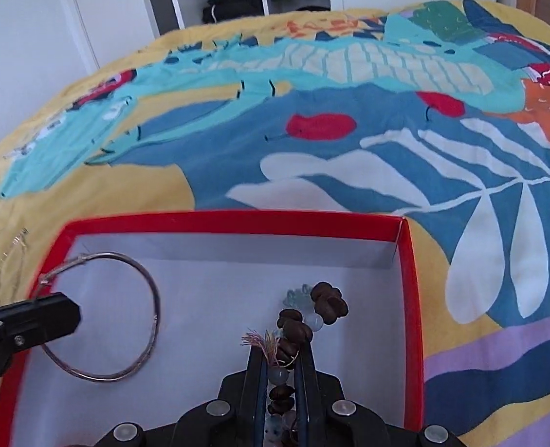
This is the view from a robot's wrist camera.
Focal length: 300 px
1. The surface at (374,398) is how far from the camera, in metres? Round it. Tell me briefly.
The camera is separated from the surface at (374,398) by 0.10 metres.
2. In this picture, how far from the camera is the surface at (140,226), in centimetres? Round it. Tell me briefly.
The surface at (140,226) has a depth from the camera of 16 centimetres.
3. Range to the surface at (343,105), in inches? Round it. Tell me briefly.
The estimated depth of the surface at (343,105) from the camera is 11 inches.
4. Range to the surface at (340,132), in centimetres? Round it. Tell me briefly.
Along the camera's viewing axis, the surface at (340,132) is 25 centimetres out.
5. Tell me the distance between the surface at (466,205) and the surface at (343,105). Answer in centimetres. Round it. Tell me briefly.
Going straight from the surface at (466,205) to the surface at (343,105) covers 16 centimetres.
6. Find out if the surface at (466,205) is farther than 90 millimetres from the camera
yes
